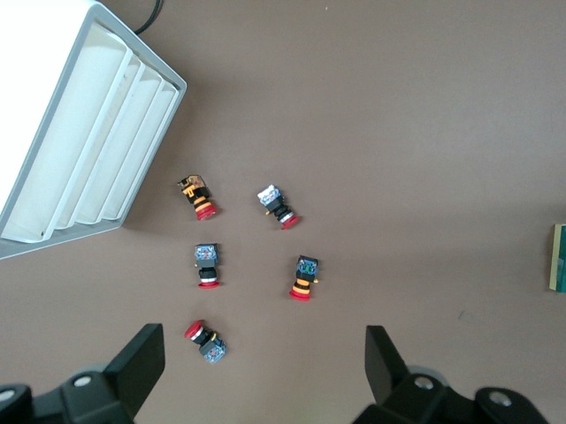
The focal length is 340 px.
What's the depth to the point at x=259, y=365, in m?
It's 0.651 metres away.
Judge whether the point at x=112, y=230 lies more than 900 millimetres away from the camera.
No.
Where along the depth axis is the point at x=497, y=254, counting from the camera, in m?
About 0.624 metres.
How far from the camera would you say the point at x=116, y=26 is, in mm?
Maybe 354 millimetres.
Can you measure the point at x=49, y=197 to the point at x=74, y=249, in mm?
Straight line: 280 millimetres.
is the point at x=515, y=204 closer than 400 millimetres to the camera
No.
